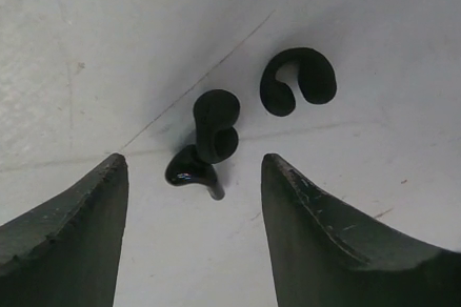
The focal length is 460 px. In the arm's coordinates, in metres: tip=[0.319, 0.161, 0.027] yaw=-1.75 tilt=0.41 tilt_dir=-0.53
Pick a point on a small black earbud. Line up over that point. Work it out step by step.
Small black earbud: pixel (316, 77)
Where the gripper would land: (183, 126)
Error right in the picture ≈ 0.045 m
Error up in the picture ≈ 0.021 m
Picture right, in the arm's axes = (cos(yaw), sin(yaw)) = (cos(-1.75), sin(-1.75)) = (-0.178, -0.984)
Picture up, in the arm's axes = (-sin(yaw), cos(yaw)) = (0.984, -0.178)
Move = error right × picture right + error up × picture up = 0.045 × (-0.178, -0.984) + 0.021 × (0.984, -0.178) = (0.013, -0.048) m
Goal = tip + move = (0.319, 0.161) + (0.013, -0.048) = (0.332, 0.113) m
Distance to move = √(0.013² + (-0.048)²) = 0.050 m
Already lined up (within 0.02 m)? 0.050 ≥ 0.02, so no
